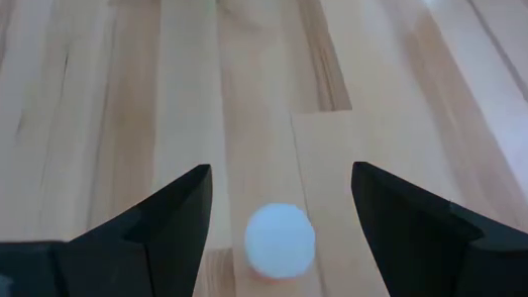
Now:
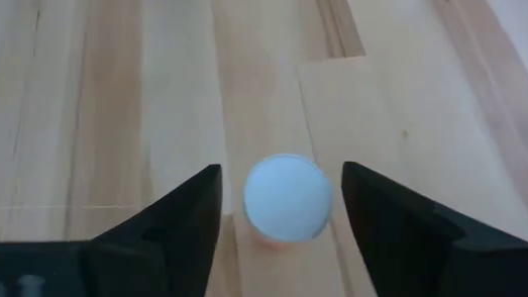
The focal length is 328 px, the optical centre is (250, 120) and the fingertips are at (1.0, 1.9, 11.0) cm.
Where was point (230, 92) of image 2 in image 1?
[233, 140]
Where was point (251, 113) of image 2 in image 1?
[251, 161]
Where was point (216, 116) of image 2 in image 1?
[220, 163]
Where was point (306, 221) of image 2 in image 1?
[297, 259]
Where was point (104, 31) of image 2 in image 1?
[124, 78]
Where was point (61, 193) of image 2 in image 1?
[80, 223]
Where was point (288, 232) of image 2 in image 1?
[281, 268]
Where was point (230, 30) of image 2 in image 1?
[234, 82]
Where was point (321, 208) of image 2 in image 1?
[307, 253]
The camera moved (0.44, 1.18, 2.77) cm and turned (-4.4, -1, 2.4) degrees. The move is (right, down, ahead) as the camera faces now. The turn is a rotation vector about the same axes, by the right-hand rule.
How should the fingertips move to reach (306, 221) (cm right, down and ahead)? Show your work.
In image 1: (297, 259)
Lens distortion: small
With the camera's turn undone = (297, 259) rotated by (4.4, 1, -2.4) degrees = (307, 228)
Disparity in y = 228 - 221 = 7 px, too small to triangulate
Depth by eye ≈ 9.9 cm
Right of the camera = (x - centre x) · depth / focal length = (306 - 250) · 9.9 / 328 = 1.7 cm
Down from the camera = (y - centre y) · depth / focal length = (221 - 120) · 9.9 / 328 = 3.0 cm
Offset = (right, down, depth) - fingertips = (1.7, 3.0, 9.9) - (1.0, 1.9, 11.0) = (0.7, 1.1, -1.1) cm
Between the fingers? yes
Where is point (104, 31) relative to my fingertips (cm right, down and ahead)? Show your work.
In image 1: (124, 78)
Lens distortion: small
With the camera's turn undone = (124, 78) rotated by (4.4, 1, -2.4) degrees = (127, 58)
Disparity in y = 58 - 31 = 27 px
Pixels from centre = 58 - 120 = -62 px
Depth = (focal length · move down - pixels from centre · move ahead) / disparity = (328 · 1.18 - (-62) · 2.77) / 27 = (387.04 - (-171.74)) / 27 = 558.78 / 27 = 20.7 cm
Right of the camera = (x - centre x) · depth / focal length = (104 - 250) · 20.7 / 328 = -9.2 cm
Down from the camera = (y - centre y) · depth / focal length = (31 - 120) · 20.7 / 328 = -5.6 cm
Offset = (right, down, depth) - fingertips = (-9.2, -5.6, 20.7) - (1.0, 1.9, 11.0) = (-10.2, -7.5, 9.7) cm
Between the fingers? no
